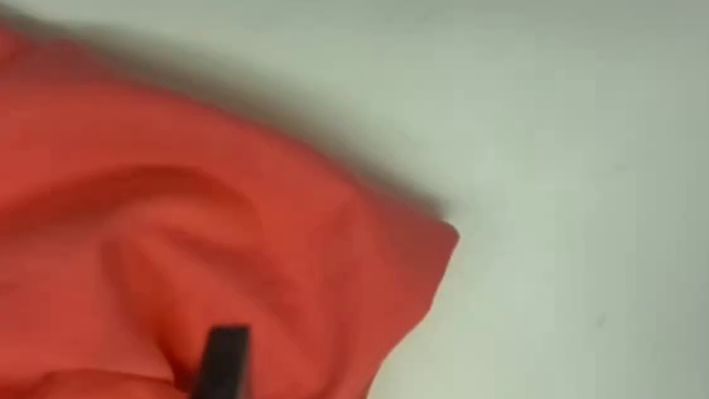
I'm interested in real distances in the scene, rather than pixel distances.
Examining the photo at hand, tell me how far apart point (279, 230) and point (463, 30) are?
9.4 centimetres

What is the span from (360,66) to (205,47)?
2.12 inches

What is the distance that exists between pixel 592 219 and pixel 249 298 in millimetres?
129

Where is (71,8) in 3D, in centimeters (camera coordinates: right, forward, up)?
(-9.7, 31.5, 6.5)

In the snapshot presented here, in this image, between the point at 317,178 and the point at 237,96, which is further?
the point at 237,96

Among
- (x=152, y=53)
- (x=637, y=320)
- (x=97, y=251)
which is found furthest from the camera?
(x=637, y=320)

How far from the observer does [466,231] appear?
337mm

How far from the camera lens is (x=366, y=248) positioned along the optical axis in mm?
298

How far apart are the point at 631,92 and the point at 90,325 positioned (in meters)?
0.200

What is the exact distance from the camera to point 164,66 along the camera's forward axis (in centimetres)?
32.0

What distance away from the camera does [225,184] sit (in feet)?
0.978

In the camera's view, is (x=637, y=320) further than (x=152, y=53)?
Yes

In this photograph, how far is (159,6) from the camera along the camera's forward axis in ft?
1.037

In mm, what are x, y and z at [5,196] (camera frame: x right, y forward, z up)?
(-113, 296, 1)

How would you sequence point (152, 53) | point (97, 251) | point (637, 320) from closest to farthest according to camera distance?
point (97, 251)
point (152, 53)
point (637, 320)

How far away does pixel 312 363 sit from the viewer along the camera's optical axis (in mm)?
301

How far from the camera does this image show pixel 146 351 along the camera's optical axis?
298 millimetres

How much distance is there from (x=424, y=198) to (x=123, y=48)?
0.387ft

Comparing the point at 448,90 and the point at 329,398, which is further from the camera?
the point at 448,90

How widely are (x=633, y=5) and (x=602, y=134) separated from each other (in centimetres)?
4.5

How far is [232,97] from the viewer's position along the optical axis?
0.323 m

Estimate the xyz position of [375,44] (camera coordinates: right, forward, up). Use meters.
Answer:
(0.007, 0.322, 0.053)

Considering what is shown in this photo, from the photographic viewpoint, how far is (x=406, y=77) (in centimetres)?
32.5
